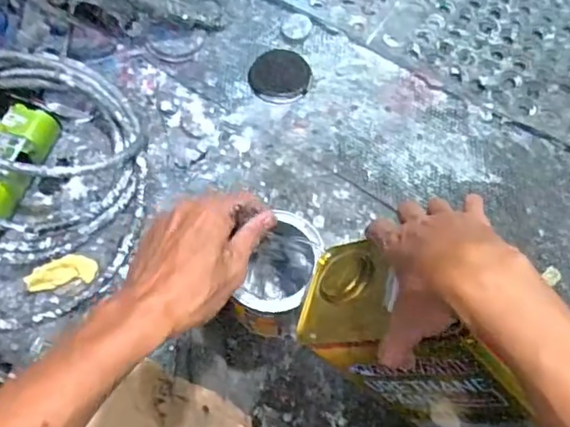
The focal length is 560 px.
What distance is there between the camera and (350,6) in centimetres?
88.5

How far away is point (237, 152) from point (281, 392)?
0.33 meters

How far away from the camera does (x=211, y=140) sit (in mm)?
796

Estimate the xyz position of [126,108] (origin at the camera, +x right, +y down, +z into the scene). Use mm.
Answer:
(-220, -146, 782)

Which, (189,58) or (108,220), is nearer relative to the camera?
(108,220)

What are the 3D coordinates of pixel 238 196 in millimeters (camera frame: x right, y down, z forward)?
(-36, -13, 433)

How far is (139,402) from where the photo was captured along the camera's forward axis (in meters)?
0.62

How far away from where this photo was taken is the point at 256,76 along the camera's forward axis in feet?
2.73

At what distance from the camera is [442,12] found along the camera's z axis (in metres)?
0.88

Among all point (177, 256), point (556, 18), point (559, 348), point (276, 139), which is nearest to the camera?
point (559, 348)

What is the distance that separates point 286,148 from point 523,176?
0.33 m

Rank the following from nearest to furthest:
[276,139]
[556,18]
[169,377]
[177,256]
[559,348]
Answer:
[559,348], [177,256], [169,377], [276,139], [556,18]

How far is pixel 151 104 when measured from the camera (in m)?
0.82

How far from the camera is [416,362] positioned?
444 mm

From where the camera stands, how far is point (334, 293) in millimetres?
500

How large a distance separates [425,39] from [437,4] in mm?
78

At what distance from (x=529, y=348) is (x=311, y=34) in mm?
667

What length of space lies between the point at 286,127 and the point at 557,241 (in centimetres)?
39.1

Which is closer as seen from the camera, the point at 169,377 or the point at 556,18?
the point at 169,377

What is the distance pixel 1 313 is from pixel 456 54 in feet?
2.38

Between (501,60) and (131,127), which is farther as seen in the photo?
(501,60)

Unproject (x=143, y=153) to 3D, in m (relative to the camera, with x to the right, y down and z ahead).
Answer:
(-0.194, -0.082, 0.772)

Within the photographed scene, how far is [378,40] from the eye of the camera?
33.17 inches
